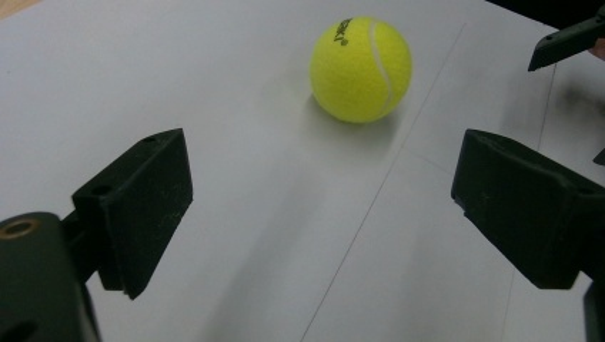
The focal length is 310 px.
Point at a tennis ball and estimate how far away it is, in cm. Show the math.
Position in the image: (360, 70)
Edge pixels: (310, 69), (411, 69)
Size in pixels = 411 - 310 = 101 px
Actual size ≈ 6.1 cm
Depth = focal length * actual size / size in pixels = 310 * 6.1 / 101 = 18.7 cm
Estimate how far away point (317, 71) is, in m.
0.190
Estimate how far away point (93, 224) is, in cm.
6.4
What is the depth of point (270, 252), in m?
0.168
